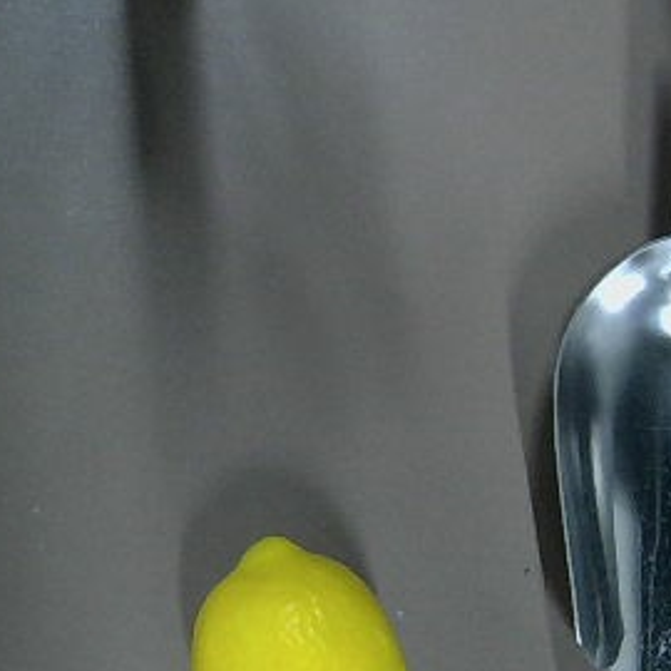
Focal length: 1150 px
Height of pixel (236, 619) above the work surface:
5.0 centimeters
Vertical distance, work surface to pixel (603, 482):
2.4 centimeters
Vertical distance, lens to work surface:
38.6 centimeters
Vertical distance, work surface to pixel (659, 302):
3.5 centimeters
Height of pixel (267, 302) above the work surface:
0.0 centimeters
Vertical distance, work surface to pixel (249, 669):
5.6 centimeters
